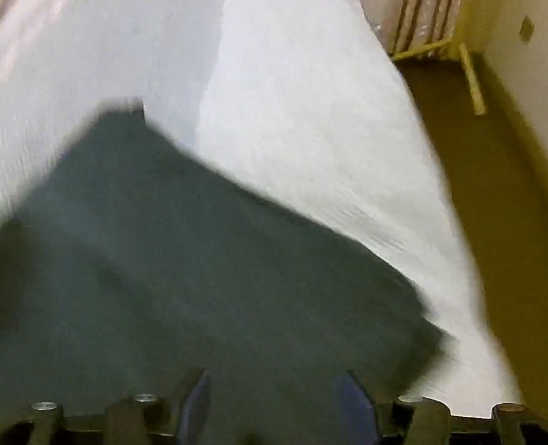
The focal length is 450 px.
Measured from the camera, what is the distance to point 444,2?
158.3 cm

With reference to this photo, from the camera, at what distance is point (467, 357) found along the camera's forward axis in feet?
0.848

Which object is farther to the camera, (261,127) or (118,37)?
(118,37)

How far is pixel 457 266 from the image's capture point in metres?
0.307

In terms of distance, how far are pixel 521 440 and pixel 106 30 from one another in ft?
2.345

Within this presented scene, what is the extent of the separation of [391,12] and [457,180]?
74.0 centimetres

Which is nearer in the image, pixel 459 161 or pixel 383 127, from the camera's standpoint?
pixel 383 127

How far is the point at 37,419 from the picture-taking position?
0.077m

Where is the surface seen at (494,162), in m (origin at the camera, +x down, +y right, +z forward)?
(-0.216, 0.741, 1.425)

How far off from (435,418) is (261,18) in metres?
0.631

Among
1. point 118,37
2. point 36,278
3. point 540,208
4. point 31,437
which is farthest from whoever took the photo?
point 540,208

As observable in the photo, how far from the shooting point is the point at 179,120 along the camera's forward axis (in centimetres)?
44.5

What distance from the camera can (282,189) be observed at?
37.1 centimetres

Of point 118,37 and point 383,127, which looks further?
point 118,37

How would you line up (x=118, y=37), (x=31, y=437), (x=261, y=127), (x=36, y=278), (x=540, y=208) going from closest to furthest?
(x=31, y=437) < (x=36, y=278) < (x=261, y=127) < (x=118, y=37) < (x=540, y=208)

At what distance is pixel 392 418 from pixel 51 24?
31.31 inches

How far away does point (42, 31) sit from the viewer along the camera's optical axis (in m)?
0.652

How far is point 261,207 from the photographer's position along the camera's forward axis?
35.9 centimetres

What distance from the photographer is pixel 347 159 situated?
1.293ft

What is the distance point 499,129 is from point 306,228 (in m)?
1.517

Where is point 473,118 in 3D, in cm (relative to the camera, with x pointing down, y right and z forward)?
(-40.3, 74.5, 159.1)

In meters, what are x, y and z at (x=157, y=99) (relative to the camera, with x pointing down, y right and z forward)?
(-0.136, -0.125, 0.480)

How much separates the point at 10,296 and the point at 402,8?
171.8cm
